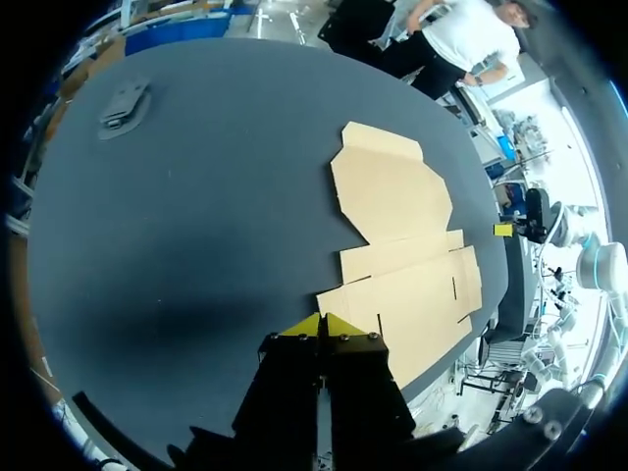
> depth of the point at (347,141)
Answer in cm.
Roughly 27 centimeters.
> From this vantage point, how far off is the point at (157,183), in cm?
Roughly 16 centimeters.
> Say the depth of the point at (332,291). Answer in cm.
Roughly 22 centimeters.
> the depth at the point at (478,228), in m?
Roughly 0.43 meters.
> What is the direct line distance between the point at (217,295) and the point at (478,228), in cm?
Roughly 57 centimeters.
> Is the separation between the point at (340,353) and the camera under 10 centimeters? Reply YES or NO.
YES.
